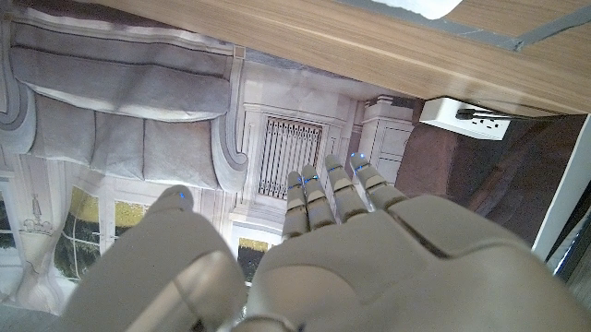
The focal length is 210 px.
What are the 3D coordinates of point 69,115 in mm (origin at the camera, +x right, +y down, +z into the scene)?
(-607, -142, 560)

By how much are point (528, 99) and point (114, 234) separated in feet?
2.999

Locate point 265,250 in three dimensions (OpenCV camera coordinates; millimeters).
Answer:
(-72, 192, 549)

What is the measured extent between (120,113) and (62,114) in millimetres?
195

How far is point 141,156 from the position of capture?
0.515 m

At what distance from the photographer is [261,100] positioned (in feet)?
1.623

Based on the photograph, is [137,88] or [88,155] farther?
[88,155]

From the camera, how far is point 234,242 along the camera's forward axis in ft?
1.819

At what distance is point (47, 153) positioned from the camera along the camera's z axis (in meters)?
0.567

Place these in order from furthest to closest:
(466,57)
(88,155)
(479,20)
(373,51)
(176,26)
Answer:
(88,155) > (176,26) > (373,51) > (466,57) > (479,20)

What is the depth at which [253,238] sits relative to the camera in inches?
21.51

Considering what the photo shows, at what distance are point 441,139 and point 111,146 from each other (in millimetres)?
814

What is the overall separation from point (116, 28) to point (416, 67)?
25.89 inches

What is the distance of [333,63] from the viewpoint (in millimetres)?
402

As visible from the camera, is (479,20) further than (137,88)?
No

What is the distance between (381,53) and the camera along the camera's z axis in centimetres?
31.0

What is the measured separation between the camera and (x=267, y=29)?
0.340 meters

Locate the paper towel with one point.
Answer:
(429, 7)
